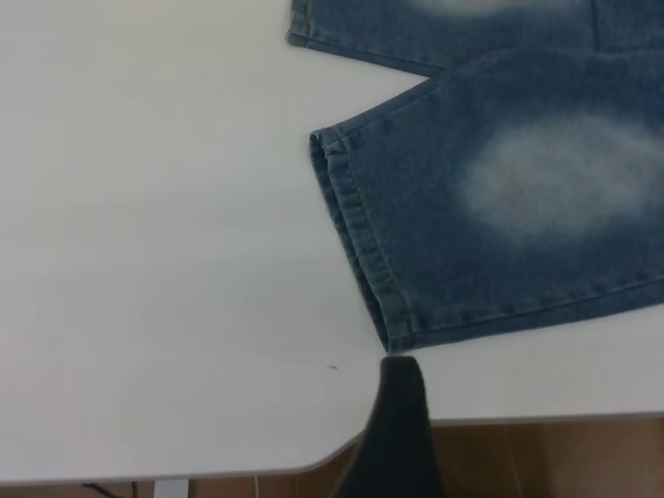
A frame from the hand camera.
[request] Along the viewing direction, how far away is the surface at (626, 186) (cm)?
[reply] 45.5 centimetres
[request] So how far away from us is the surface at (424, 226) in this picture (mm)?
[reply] 435 millimetres
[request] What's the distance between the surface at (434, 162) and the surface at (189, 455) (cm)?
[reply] 25.3 centimetres
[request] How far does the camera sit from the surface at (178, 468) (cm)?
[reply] 37.3 centimetres
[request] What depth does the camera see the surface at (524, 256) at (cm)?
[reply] 43.3 centimetres
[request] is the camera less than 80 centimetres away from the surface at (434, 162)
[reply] yes
